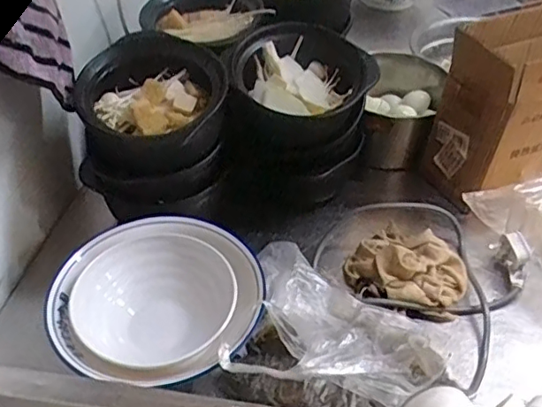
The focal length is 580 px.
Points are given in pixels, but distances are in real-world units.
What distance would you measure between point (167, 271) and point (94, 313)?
10.0 centimetres

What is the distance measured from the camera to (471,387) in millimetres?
593

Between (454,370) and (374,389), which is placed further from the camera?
(454,370)

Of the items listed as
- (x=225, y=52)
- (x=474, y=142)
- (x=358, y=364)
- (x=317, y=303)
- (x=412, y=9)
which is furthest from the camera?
(x=412, y=9)

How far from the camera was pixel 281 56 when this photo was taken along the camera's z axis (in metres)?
0.75

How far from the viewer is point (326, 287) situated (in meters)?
0.58

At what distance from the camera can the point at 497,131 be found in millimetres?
729

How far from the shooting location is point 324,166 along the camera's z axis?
762mm

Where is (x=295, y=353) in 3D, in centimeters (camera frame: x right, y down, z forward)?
(2.3, 14.1, 54.5)

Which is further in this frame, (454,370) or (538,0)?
(538,0)

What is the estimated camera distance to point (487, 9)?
128.7 cm

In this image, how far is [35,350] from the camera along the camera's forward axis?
2.138ft

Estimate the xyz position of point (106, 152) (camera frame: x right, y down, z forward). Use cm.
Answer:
(-18.6, -5.8, 65.7)

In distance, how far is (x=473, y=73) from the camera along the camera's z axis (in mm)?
679

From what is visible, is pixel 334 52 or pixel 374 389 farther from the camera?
pixel 334 52

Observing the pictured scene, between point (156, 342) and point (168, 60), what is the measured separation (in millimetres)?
340

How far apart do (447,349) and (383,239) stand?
0.16 m

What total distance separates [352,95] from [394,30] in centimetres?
60.5

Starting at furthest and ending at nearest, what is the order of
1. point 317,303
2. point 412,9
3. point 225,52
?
point 412,9
point 225,52
point 317,303

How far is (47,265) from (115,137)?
0.23m

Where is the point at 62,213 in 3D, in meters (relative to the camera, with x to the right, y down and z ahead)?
(-0.286, 0.014, 0.796)

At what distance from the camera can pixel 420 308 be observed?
0.68 metres

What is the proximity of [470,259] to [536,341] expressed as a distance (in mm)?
127
